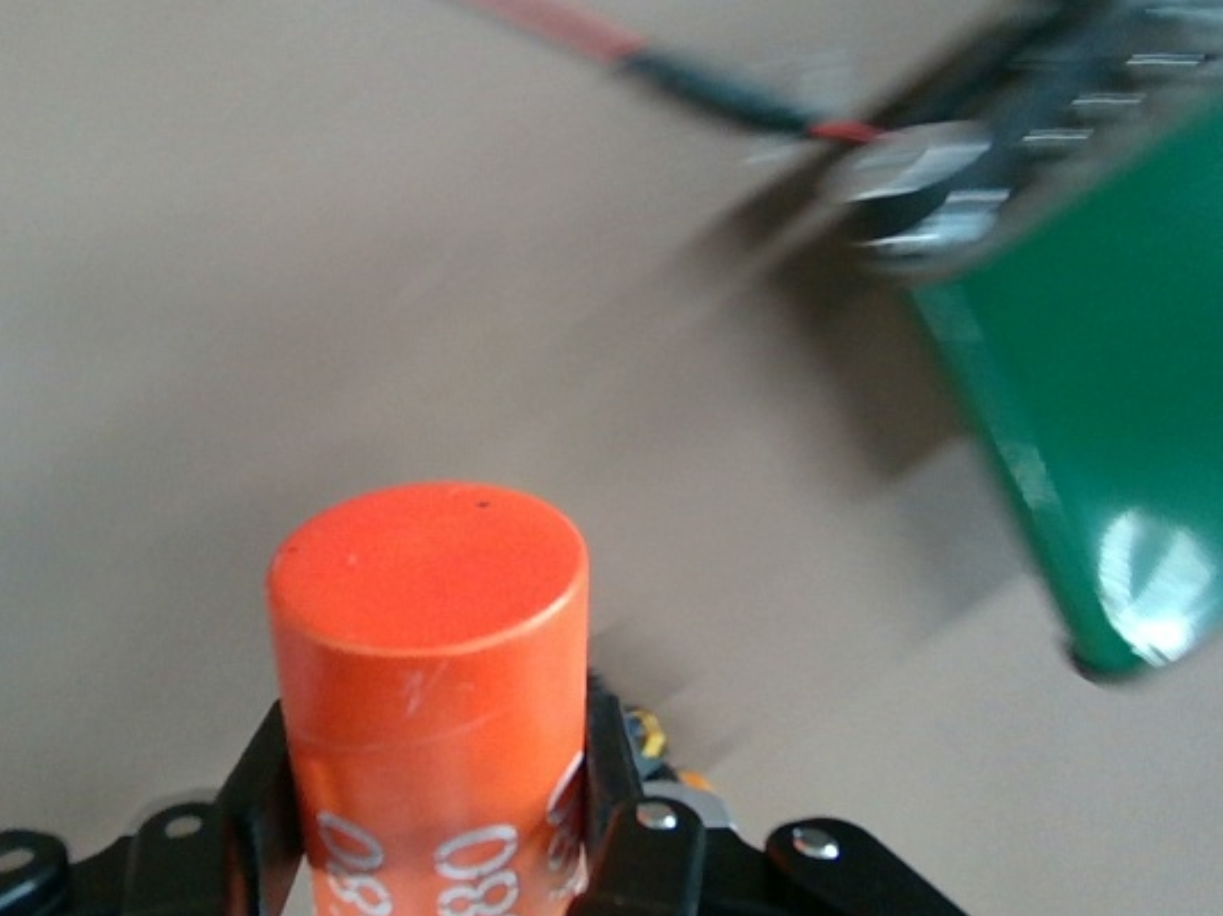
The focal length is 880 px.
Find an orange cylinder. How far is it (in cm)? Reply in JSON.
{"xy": [428, 639], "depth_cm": 11.3}
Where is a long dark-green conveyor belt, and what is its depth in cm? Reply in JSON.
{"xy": [1110, 423], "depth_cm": 22.3}
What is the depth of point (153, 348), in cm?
23.6
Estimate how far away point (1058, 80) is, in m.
0.199
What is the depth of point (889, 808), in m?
0.357
